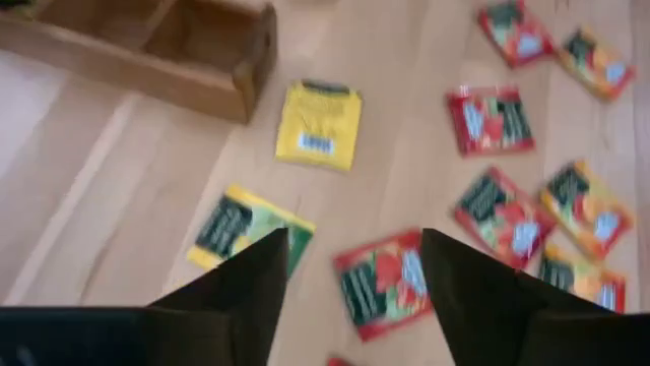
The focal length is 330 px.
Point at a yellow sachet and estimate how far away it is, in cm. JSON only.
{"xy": [321, 112], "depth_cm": 28.6}
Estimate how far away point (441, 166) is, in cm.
29.2
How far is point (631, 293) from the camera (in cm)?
27.8
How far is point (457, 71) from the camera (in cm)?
32.6
